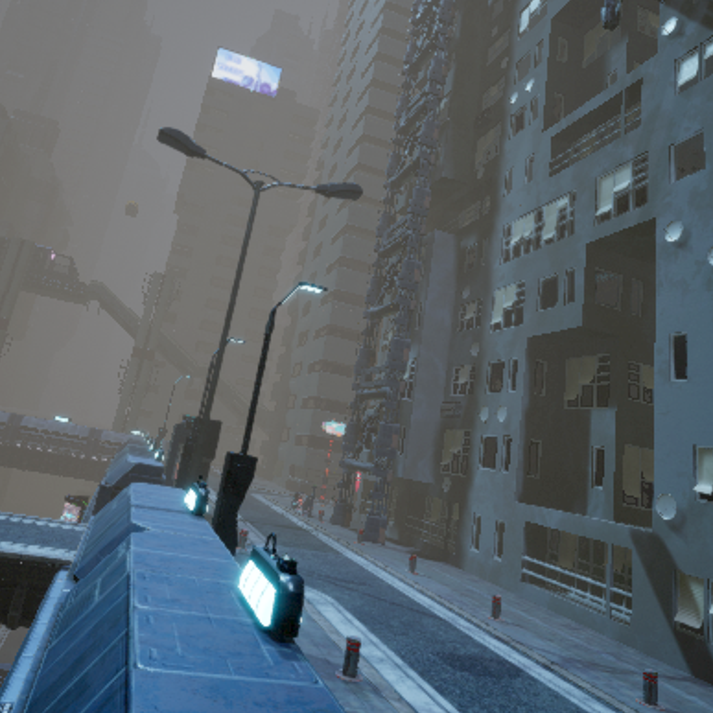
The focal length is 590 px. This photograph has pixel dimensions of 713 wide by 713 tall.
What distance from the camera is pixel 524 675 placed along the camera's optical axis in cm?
1270

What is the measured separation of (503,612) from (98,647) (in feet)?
51.4

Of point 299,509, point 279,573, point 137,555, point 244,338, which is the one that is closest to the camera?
point 279,573

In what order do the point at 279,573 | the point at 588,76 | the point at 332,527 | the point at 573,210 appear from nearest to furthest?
the point at 279,573, the point at 573,210, the point at 588,76, the point at 332,527

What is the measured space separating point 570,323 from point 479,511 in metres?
8.18

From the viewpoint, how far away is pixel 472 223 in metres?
29.1

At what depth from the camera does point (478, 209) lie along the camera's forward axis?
30.9 m

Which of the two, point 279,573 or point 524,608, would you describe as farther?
point 524,608

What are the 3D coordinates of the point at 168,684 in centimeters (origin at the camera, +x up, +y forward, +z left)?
(-177, 350, 105)

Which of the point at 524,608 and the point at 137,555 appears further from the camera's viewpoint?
the point at 524,608

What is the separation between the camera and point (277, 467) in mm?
55487

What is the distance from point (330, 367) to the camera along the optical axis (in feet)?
164

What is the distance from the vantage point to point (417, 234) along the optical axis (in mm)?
29415

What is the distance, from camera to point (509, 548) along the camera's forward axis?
22247 mm

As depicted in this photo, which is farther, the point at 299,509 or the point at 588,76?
the point at 299,509

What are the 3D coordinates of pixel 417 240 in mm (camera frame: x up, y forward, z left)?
(6010, 29395, -3015)

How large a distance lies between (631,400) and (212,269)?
63846 millimetres

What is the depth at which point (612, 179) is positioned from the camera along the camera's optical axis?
20.4 meters

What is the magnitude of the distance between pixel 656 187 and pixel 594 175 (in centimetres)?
317

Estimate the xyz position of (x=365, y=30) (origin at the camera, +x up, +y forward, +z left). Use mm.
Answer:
(35311, 59289, -1028)

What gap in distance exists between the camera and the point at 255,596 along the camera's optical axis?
201 inches

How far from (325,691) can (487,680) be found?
9.16 m

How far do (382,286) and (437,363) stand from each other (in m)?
6.65
